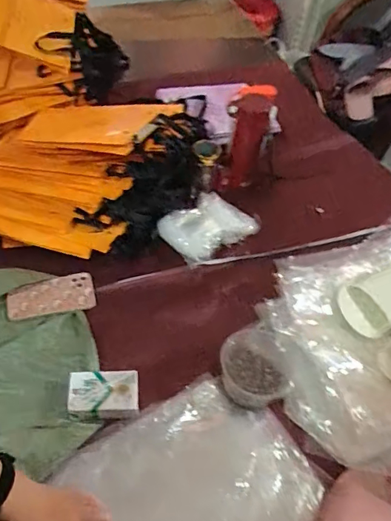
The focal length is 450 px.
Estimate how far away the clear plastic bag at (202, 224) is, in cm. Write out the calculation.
Endpoints: (157, 224), (259, 229)
True size ≈ 21.2 cm
Size in pixels = √((259 − 157)² + (229 − 224)²) = 102 px
Distance = focal length × true size ÷ size in pixels = 450 × 21.2 ÷ 102 = 93.5 cm
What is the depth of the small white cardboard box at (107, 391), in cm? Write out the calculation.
Endpoints: (67, 395), (139, 395)
True size ≈ 11.4 cm
Size in pixels = 139 − 67 = 72 px
Distance = focal length × true size ÷ size in pixels = 450 × 11.4 ÷ 72 = 71.2 cm
